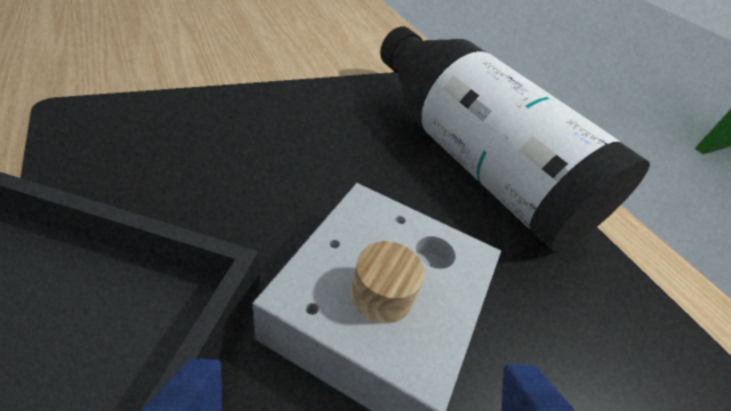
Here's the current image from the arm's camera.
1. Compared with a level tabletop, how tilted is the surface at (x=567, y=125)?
Approximately 13 deg.
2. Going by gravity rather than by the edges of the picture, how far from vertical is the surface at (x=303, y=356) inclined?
Approximately 0 deg.
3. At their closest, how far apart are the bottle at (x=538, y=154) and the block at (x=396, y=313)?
Approximately 3.6 centimetres.
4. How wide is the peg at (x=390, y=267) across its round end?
Approximately 2.3 centimetres.
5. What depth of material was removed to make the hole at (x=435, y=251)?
Approximately 1.1 centimetres.
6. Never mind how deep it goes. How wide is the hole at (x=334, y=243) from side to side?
Approximately 0.4 centimetres.
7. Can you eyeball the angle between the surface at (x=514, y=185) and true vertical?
Approximately 1 deg.
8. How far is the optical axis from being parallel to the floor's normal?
Approximately 45 deg.
